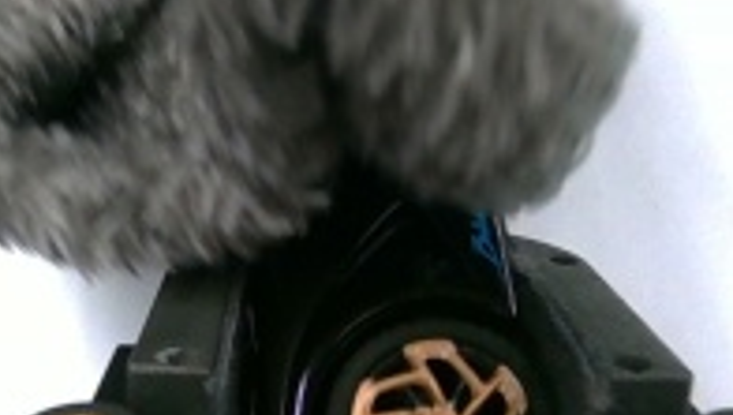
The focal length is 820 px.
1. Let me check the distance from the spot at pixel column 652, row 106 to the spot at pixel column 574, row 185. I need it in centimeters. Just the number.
3.1
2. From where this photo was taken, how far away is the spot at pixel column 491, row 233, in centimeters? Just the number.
9.3
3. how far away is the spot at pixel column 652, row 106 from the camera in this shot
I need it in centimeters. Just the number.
19.3
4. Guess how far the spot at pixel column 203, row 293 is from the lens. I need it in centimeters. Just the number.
8.2
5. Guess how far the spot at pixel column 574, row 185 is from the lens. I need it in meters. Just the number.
0.179
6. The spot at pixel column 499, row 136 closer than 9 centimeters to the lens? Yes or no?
Yes.
